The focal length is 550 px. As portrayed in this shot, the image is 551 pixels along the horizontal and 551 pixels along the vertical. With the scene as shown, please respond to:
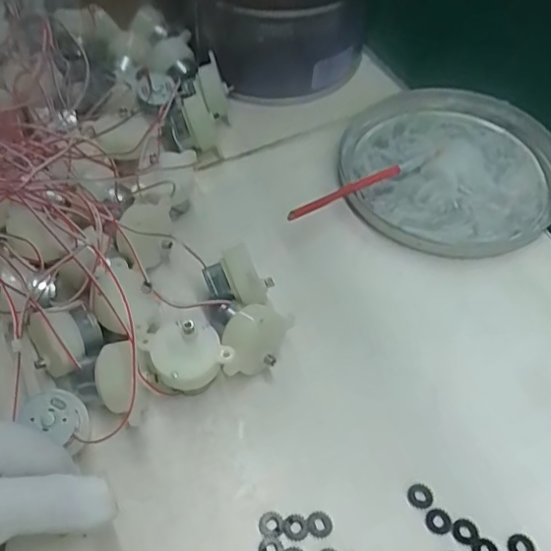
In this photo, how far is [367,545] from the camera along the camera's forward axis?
8.83 inches

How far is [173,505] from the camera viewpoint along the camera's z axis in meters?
0.228

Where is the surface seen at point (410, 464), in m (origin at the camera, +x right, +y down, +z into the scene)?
(0.060, 0.085, 0.246)

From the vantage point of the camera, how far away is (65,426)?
0.219 meters

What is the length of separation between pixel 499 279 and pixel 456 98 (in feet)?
0.484

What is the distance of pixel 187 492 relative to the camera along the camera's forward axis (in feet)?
0.762

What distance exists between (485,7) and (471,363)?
0.292m

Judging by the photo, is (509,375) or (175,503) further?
(509,375)

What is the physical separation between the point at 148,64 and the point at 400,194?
0.181 metres

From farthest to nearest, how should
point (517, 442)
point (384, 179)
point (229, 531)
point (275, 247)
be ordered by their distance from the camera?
point (384, 179) > point (275, 247) > point (517, 442) > point (229, 531)

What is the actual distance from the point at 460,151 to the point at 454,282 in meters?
0.108

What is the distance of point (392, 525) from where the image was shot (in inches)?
9.06

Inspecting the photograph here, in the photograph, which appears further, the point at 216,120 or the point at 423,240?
the point at 216,120

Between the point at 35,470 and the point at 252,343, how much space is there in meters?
0.108

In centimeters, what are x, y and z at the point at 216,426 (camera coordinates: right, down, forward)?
(-2.7, 7.1, 25.0)

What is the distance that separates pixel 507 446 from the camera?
0.258 meters

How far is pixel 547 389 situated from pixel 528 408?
0.050 ft

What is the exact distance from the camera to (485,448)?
0.838ft

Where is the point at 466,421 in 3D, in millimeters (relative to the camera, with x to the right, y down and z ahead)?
(88, 69, 261)

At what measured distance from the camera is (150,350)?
0.247m

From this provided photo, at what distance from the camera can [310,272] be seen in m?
0.298

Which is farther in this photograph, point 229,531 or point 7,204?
point 7,204

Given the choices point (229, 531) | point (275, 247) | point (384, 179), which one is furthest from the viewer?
point (384, 179)
